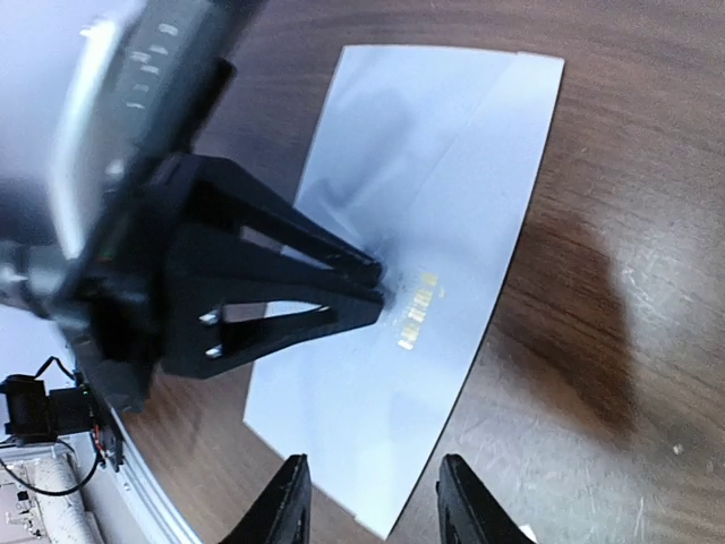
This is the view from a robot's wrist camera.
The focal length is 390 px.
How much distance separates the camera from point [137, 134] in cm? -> 7.4
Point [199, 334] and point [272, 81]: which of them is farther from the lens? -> point [272, 81]
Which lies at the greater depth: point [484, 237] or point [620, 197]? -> point [484, 237]
